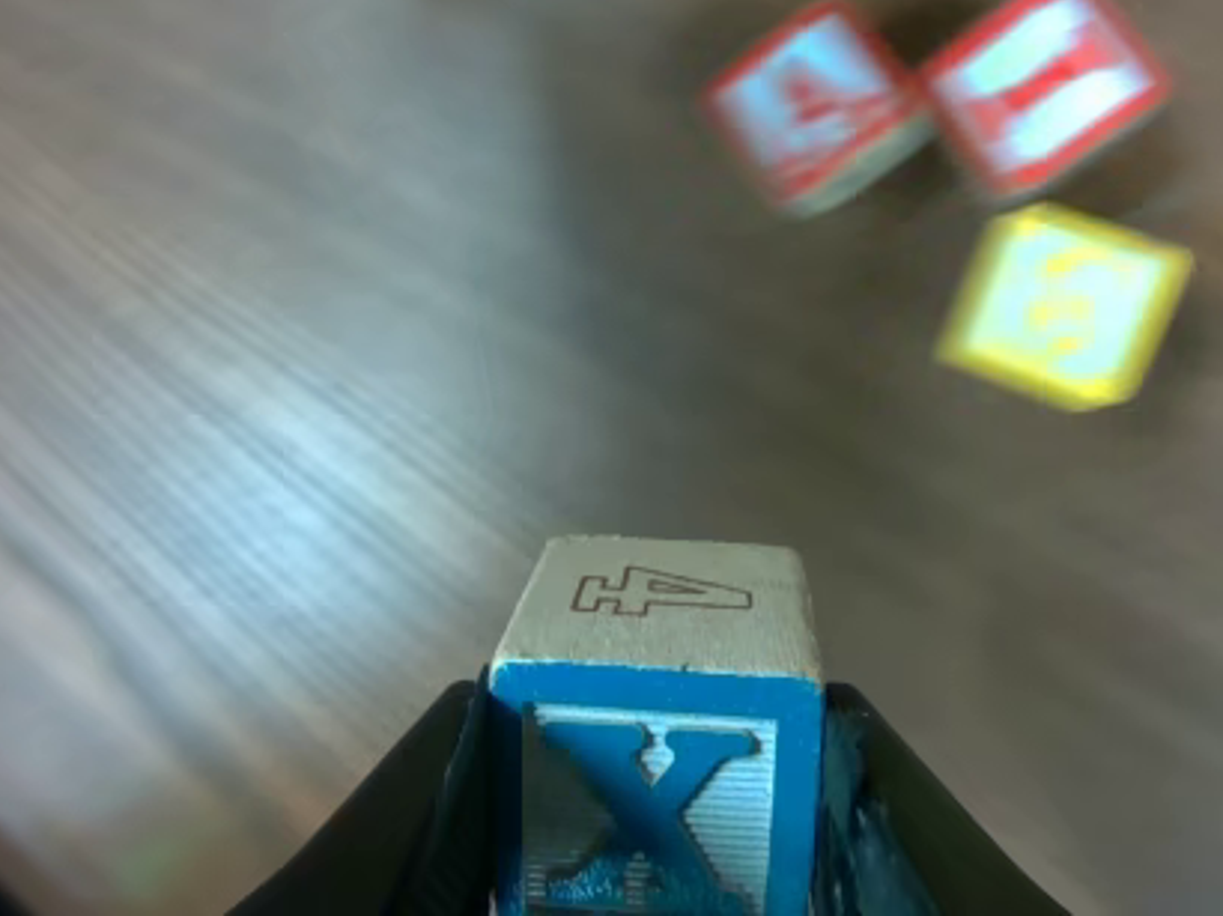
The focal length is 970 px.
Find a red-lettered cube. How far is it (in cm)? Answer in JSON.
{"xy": [1045, 82], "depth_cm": 17.3}
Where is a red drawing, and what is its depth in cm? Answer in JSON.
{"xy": [648, 589], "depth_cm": 10.4}
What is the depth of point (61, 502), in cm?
30.7
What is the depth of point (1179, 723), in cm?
20.0
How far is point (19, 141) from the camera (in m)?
0.302
